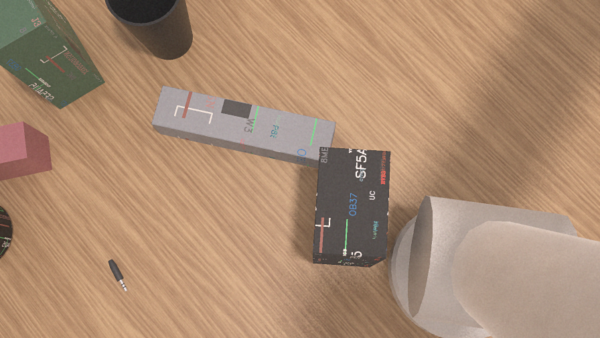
Depth order question: does the point at (315, 251) come after the cup at (159, 33) going away from the camera?
1: No
2: Yes
Answer: 1
does the plug at (117, 273) exceed 34 in in distance from the camera
1: No
2: Yes
Answer: 1
I'd like to know which is nearer the camera: the point at (457, 299) or the point at (80, 47).
1: the point at (457, 299)
2: the point at (80, 47)
Answer: 1
